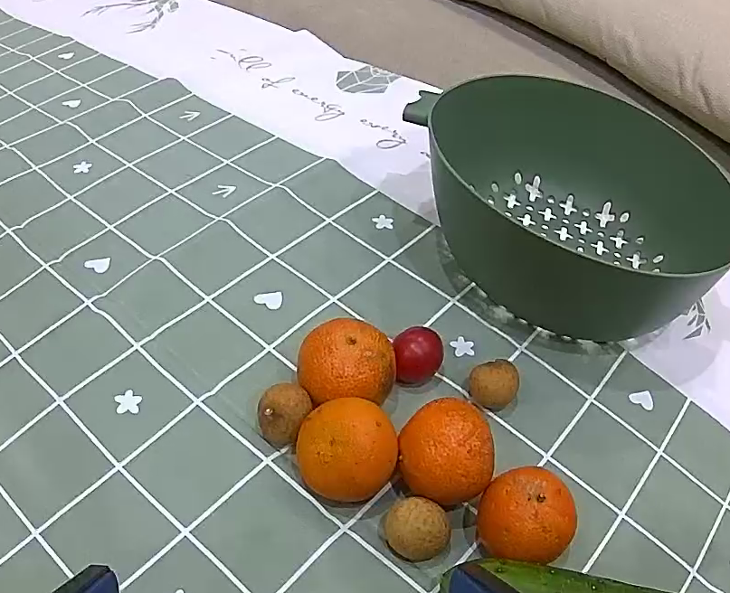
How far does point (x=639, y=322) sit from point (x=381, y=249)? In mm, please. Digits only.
158
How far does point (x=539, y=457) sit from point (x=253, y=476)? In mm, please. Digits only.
138
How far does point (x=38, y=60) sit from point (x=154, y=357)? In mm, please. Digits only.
411
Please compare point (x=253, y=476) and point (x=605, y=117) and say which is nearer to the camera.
point (x=253, y=476)
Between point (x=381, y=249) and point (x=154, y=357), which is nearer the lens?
point (x=154, y=357)
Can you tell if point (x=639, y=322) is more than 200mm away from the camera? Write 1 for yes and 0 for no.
1
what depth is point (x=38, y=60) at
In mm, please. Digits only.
570
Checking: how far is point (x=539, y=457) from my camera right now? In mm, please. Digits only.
316
